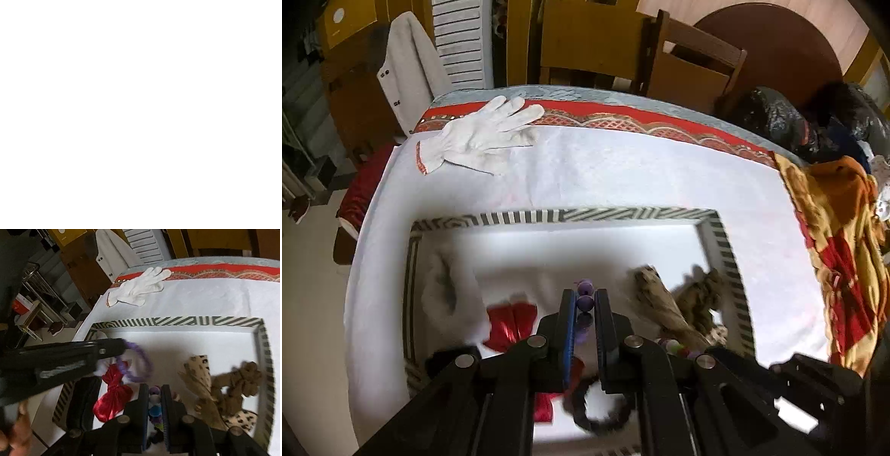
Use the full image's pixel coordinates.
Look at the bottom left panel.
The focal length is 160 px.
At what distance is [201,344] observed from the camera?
9.40 inches

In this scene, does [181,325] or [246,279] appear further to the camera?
[246,279]

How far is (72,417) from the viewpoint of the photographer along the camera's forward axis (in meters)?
0.220

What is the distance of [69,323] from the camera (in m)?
2.145

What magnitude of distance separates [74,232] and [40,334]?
2302 mm

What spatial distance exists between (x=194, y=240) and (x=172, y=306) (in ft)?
2.100

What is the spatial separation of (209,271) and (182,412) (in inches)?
14.92

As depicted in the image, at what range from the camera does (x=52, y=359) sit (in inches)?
2.76

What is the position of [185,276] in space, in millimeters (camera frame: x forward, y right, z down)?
(367, 114, -171)

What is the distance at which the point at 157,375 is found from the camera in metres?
0.241

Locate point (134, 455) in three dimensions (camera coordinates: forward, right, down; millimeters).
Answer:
(180, -11, 160)

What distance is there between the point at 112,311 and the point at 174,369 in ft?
0.790

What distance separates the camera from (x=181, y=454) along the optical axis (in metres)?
0.159

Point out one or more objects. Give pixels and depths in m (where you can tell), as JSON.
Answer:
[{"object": "red bow", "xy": [113, 398], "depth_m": 0.226}, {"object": "leopard-print scrunchie", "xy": [200, 375], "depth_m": 0.185}, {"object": "brown scrunchie", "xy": [243, 378], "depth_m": 0.159}, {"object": "multicoloured bead string", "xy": [154, 402]}]

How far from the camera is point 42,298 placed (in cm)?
182.2

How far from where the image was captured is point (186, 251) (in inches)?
32.16

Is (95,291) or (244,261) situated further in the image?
(95,291)

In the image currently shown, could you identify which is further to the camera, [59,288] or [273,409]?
[59,288]
